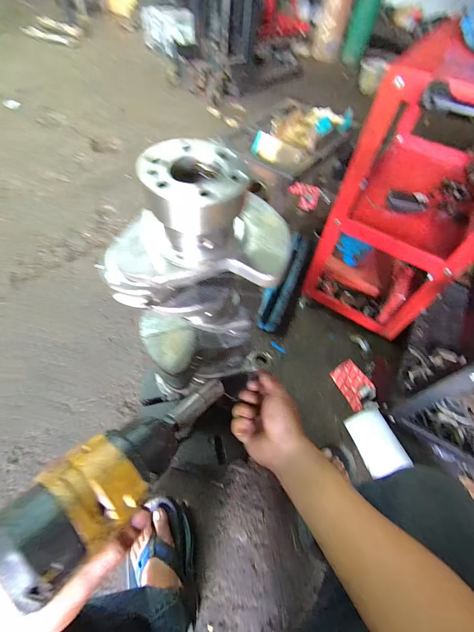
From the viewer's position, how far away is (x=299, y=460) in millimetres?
315

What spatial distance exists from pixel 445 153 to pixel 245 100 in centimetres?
156.5

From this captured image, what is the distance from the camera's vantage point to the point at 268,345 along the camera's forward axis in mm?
932

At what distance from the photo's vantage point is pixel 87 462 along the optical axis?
0.199m

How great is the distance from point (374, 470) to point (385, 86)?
857 millimetres

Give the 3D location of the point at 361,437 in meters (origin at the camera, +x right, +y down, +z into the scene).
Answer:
(0.337, 0.328, 0.751)

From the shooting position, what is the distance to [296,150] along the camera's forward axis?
3.500 ft

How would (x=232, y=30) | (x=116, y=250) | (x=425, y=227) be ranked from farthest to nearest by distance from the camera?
(x=232, y=30) > (x=425, y=227) > (x=116, y=250)

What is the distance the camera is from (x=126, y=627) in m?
0.411

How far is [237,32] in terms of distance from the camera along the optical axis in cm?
187.9

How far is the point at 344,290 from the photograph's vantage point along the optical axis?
100.7cm

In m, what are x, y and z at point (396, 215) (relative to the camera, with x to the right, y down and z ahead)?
(0.468, -0.294, 0.813)

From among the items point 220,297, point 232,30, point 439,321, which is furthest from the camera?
point 232,30

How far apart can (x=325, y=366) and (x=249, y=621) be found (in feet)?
2.138

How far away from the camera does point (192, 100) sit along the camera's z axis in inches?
75.65

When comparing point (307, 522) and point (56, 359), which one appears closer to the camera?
point (307, 522)

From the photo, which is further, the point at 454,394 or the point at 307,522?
the point at 454,394

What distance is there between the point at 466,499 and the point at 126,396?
78.4 centimetres

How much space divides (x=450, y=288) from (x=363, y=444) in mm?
607

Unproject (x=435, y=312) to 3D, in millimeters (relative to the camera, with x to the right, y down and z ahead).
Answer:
(696, -13, 972)

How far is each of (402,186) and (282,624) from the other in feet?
4.018

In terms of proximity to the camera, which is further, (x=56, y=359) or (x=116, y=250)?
(x=56, y=359)

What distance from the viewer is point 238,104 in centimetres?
200.3
